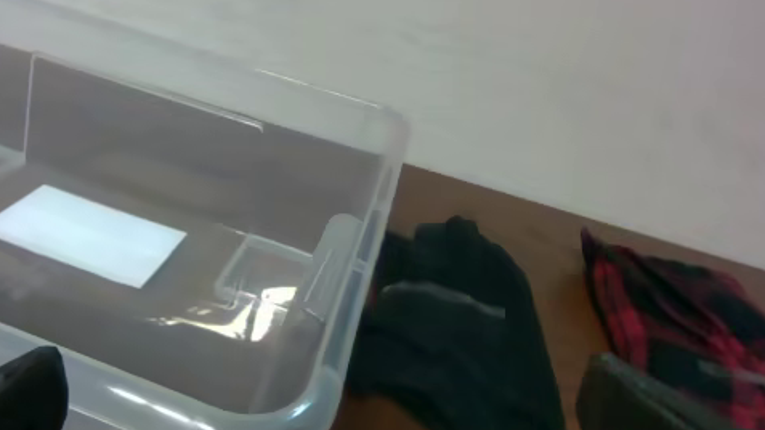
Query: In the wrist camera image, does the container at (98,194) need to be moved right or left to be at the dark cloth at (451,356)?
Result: right
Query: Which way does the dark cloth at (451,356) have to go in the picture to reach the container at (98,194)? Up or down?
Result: up
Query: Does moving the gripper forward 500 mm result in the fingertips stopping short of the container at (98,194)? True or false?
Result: false
